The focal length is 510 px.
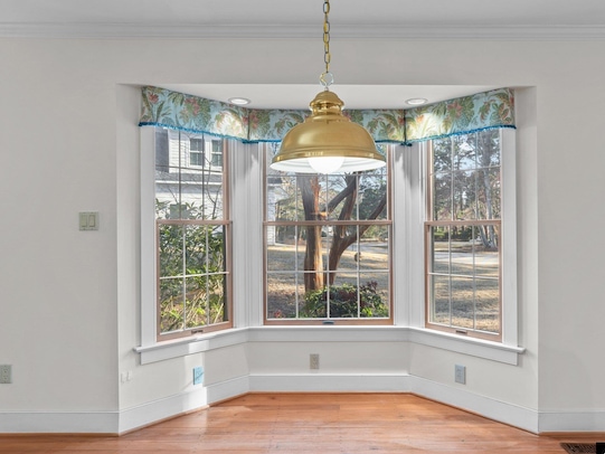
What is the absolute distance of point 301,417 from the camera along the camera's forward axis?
147 inches

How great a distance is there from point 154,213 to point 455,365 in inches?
99.8

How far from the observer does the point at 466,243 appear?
13.0 feet

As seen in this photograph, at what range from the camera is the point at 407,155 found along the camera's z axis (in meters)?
4.29

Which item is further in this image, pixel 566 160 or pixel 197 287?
pixel 197 287

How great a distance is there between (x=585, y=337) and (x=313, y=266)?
6.88 ft

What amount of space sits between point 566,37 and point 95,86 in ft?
10.5

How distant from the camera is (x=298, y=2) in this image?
311 cm

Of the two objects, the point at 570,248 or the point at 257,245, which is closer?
the point at 570,248

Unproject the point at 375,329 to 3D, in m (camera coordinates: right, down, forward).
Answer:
(0.60, 0.85, 4.24)

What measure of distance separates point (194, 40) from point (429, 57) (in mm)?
1613

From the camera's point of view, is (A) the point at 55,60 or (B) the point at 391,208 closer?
(A) the point at 55,60

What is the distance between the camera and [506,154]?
3.61 meters

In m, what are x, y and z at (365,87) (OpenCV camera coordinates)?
(0.44, -0.97, 3.58)

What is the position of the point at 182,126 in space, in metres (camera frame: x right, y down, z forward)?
(-0.88, -0.74, 3.82)

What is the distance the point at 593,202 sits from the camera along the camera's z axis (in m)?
3.41

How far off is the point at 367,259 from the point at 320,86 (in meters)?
1.53

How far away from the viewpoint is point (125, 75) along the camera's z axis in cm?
352

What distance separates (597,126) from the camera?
3413 millimetres

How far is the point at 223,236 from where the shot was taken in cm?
423

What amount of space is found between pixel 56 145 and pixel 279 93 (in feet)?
5.10
